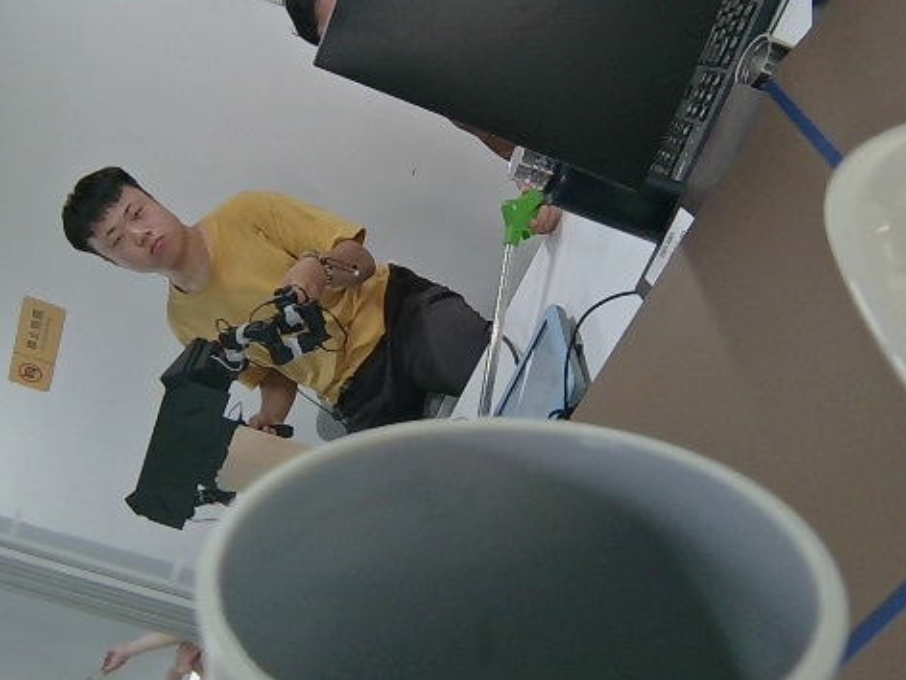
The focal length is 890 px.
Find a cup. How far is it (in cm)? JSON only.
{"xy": [519, 594], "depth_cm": 15.6}
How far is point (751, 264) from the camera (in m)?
0.640
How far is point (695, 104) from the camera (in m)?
1.014
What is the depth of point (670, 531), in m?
0.143
